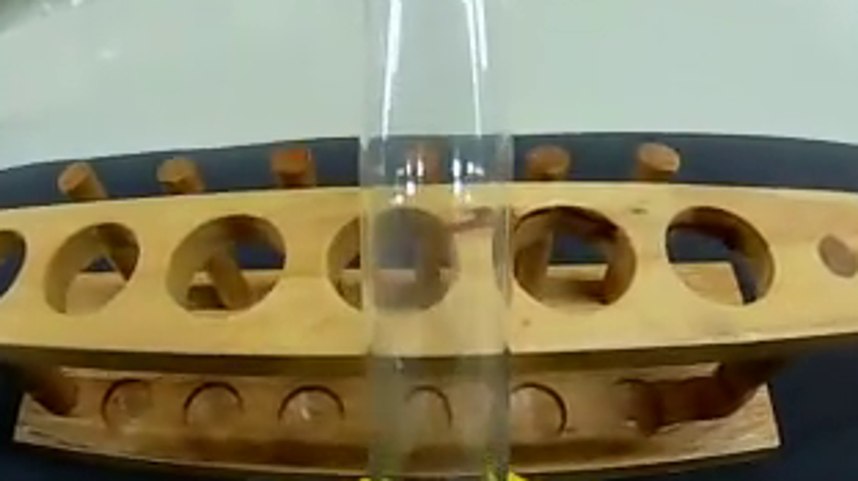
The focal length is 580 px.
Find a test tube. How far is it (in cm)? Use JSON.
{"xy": [433, 166], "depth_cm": 8.9}
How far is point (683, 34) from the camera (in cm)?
173.9
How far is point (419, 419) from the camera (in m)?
0.09
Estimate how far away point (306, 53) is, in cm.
159.3
